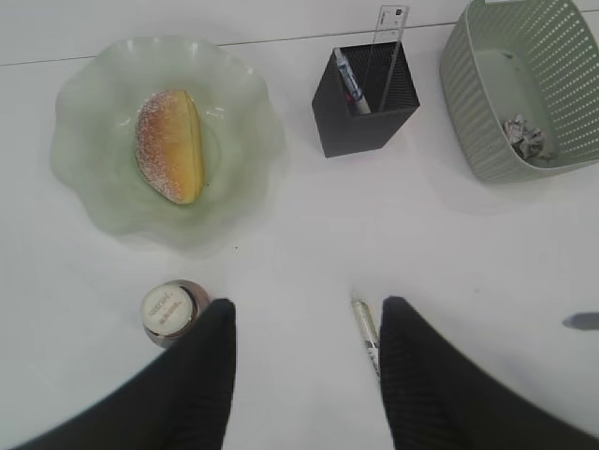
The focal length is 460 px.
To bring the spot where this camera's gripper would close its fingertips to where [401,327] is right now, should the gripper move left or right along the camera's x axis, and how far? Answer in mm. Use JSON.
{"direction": "right", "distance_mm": 19}

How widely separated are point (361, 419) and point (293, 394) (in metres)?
0.07

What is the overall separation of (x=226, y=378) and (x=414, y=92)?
0.39m

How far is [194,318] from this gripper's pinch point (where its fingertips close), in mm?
216

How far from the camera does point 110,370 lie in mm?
437

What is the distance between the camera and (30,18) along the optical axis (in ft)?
1.70

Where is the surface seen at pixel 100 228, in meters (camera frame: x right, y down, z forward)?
(-0.180, 0.016, 0.417)

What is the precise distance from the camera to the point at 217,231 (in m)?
0.46

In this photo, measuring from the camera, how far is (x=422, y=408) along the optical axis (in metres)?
0.09

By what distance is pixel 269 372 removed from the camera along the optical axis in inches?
18.07

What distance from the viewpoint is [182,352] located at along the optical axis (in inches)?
3.53

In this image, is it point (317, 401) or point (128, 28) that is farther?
point (128, 28)

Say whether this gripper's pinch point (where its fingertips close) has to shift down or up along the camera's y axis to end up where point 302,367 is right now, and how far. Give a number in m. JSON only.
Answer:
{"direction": "down", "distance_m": 0.127}

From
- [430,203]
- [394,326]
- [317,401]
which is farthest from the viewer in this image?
[430,203]

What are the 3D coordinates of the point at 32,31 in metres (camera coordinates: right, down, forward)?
(-0.296, -0.197, 0.513)

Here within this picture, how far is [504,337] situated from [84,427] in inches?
20.52

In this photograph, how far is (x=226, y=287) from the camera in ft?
1.55

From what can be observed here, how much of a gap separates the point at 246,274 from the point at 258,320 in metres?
0.05

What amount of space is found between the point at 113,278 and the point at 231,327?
0.39m

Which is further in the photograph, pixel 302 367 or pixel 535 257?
pixel 535 257

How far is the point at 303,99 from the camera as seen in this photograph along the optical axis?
546 mm

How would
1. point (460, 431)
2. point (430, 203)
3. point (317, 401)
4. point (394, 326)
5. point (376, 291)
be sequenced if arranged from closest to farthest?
1. point (460, 431)
2. point (394, 326)
3. point (317, 401)
4. point (376, 291)
5. point (430, 203)

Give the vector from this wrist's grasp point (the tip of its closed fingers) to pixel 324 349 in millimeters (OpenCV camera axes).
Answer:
(22, 111, 353)

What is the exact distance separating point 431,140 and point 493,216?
0.12 m

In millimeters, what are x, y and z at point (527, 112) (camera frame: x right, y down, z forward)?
(289, -125, 591)

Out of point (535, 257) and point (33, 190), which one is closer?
point (33, 190)

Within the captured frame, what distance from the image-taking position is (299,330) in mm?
474
